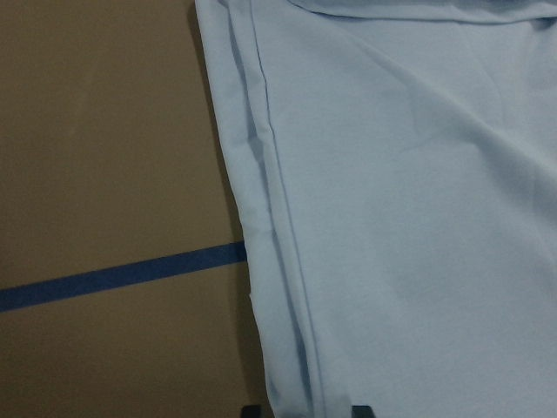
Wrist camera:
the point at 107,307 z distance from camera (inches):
7
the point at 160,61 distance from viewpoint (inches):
9
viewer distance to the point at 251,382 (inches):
7
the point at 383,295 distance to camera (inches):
8
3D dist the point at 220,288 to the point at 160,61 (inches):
5
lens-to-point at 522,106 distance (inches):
10
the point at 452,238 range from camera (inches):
8
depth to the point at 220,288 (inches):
7
